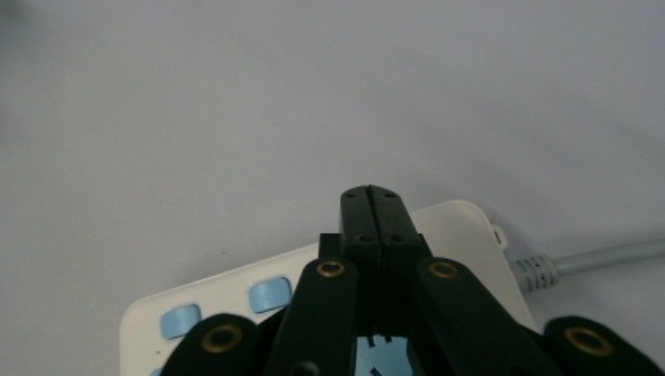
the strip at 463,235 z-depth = 13 cm
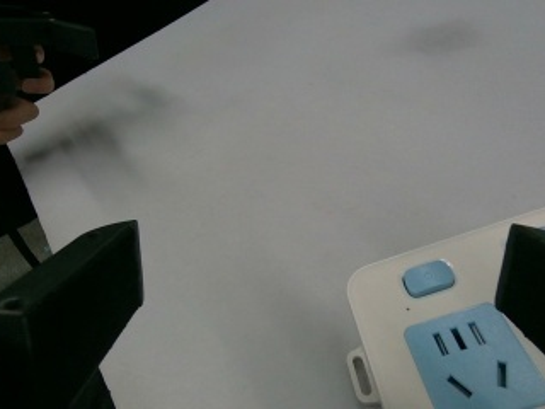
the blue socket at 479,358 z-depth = 12 cm
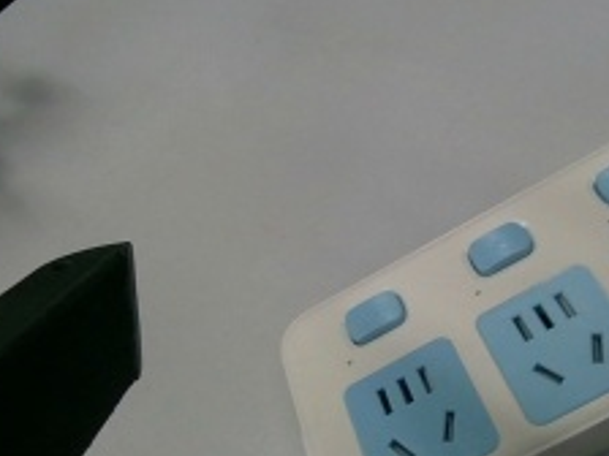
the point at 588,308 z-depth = 15 cm
